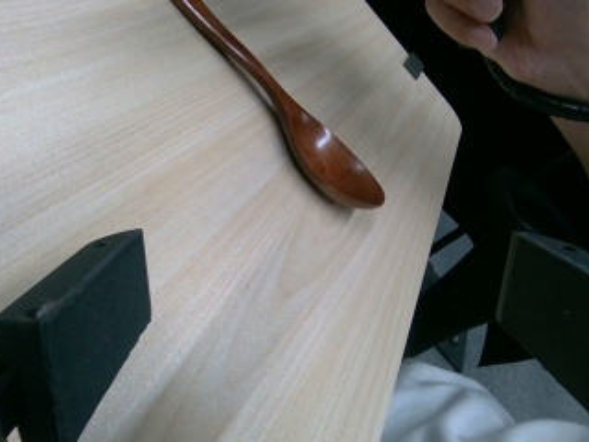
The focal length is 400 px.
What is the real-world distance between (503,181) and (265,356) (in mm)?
294

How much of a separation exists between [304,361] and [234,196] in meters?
0.073

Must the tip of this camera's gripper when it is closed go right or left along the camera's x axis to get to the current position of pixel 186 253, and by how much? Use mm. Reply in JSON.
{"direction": "left", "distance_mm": 47}

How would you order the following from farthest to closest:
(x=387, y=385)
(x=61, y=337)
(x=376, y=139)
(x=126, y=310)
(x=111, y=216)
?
(x=376, y=139)
(x=387, y=385)
(x=111, y=216)
(x=126, y=310)
(x=61, y=337)

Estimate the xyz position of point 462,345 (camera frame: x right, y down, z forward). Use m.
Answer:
(0.589, 0.434, 1.398)

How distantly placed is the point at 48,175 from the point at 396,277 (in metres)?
0.169

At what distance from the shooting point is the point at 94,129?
0.464ft

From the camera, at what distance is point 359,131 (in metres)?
0.270

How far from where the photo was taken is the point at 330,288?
0.594ft

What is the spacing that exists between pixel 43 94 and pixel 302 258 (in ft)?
0.382

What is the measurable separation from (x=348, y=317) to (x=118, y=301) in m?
0.122

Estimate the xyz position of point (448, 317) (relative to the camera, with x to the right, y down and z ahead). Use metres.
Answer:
(0.172, 0.108, 0.447)

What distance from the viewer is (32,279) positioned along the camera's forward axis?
0.107m

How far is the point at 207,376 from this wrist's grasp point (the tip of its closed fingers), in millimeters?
57

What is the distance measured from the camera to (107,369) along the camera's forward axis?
2.90 inches

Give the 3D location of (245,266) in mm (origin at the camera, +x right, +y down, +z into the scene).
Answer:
(-19, 18, 157)

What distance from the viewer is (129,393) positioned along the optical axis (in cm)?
11.0

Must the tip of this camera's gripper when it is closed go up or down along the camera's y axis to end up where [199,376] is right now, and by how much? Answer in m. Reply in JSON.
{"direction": "down", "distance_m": 0.041}

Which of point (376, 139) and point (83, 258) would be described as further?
point (376, 139)

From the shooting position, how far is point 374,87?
1.055 ft

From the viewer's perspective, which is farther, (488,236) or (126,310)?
(488,236)

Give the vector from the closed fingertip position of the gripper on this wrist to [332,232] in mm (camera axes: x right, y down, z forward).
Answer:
(11, -2, 86)

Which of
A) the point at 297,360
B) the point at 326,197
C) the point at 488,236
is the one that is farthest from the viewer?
the point at 488,236

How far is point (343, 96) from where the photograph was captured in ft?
0.913

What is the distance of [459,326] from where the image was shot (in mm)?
451

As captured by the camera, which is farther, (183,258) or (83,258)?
(183,258)

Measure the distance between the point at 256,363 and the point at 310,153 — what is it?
0.107 m
